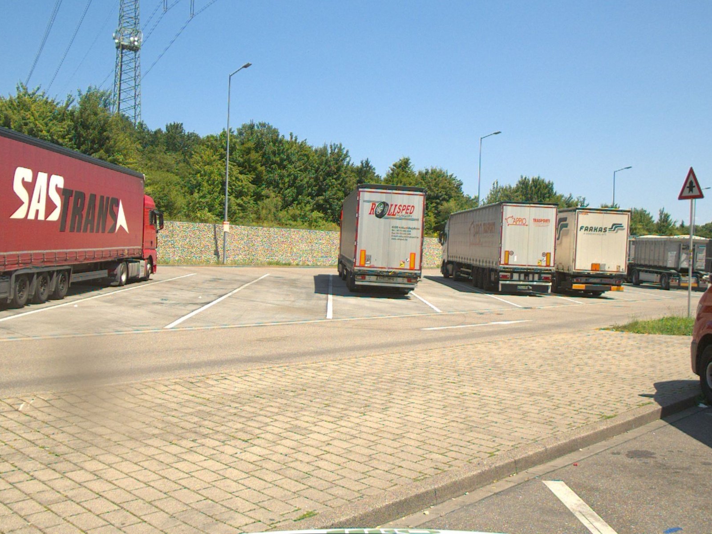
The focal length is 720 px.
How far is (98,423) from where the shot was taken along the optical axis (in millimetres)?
5873

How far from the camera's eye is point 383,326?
54.9 ft

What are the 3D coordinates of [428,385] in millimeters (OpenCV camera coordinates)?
(820, 1287, 8190)

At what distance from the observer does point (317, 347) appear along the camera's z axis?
1223 centimetres

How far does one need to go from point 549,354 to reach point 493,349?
0.90m

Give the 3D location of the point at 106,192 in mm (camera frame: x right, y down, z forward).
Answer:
(-8136, -2333, 23299)

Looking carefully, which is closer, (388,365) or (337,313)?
(388,365)

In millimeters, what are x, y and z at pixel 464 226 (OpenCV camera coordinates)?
(6131, -2170, 40650)

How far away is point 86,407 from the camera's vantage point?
6.53 meters

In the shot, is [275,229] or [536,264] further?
[275,229]

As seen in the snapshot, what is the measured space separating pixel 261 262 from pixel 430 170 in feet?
95.0

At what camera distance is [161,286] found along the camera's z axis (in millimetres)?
27153

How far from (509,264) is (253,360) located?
912 inches

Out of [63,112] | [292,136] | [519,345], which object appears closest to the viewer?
[519,345]

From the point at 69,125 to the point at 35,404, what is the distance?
39951 millimetres

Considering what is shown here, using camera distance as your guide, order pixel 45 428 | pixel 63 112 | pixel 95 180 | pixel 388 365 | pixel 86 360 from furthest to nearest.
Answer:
1. pixel 63 112
2. pixel 95 180
3. pixel 86 360
4. pixel 388 365
5. pixel 45 428

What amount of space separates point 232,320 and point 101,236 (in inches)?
310

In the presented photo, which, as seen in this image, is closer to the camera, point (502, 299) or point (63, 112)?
point (502, 299)

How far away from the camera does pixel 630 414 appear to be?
711 cm

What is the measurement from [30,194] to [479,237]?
23.8 m

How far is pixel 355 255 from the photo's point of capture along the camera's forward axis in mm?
26682

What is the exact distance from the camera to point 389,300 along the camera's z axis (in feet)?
86.1

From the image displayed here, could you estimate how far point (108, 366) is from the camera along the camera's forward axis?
382 inches
